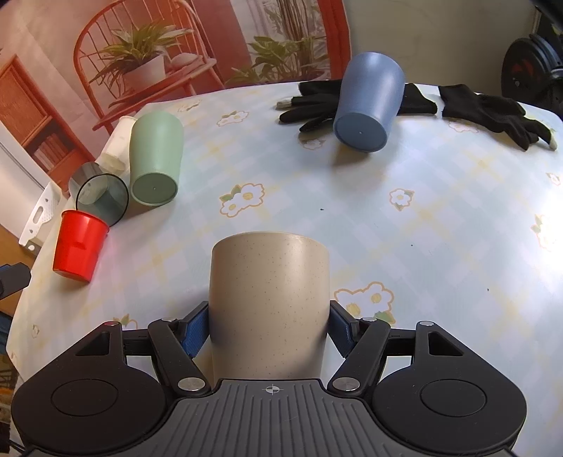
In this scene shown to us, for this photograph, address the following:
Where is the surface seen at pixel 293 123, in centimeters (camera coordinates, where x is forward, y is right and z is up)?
(28.9, 2.8, 14.5)

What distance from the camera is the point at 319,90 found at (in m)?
0.300

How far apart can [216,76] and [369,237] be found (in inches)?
31.29

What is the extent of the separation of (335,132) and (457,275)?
16.6 centimetres

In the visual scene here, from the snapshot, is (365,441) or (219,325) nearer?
(365,441)

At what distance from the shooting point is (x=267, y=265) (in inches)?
4.24

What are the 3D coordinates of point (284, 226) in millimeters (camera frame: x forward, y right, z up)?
(214, 12, 15)

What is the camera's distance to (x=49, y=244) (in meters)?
0.316

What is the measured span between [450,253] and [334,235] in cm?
9.4

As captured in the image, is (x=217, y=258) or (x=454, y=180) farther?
(x=454, y=180)

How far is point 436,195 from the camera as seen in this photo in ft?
0.623

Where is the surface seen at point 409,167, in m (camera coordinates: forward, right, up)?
(0.212, 0.130, 0.072)

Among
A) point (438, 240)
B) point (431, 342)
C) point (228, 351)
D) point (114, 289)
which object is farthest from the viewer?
point (114, 289)

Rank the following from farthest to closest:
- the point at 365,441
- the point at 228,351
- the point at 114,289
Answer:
the point at 114,289 > the point at 228,351 > the point at 365,441

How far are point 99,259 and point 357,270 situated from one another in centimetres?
27.0

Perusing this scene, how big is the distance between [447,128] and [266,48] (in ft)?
2.347

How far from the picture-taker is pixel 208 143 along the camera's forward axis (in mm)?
313

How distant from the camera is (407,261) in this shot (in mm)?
171

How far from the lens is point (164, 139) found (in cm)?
25.5

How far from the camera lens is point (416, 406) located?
44 millimetres

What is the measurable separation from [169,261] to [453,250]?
0.238m

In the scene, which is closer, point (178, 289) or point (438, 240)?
point (438, 240)

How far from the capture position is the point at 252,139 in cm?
29.0
